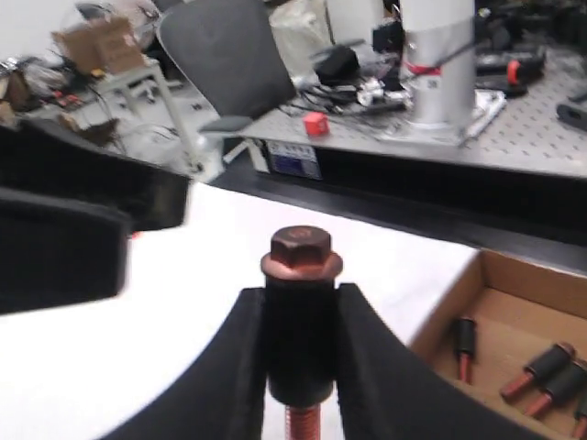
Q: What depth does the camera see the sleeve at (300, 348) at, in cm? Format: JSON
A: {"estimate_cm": 10.0}
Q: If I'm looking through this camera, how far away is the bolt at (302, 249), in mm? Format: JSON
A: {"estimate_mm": 101}
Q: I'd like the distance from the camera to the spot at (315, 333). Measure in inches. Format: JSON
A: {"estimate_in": 4.0}
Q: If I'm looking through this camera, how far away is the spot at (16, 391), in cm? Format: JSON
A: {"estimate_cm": 61.1}
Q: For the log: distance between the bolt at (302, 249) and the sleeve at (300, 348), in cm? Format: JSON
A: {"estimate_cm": 2.2}
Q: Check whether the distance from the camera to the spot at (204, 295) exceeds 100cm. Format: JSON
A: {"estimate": false}
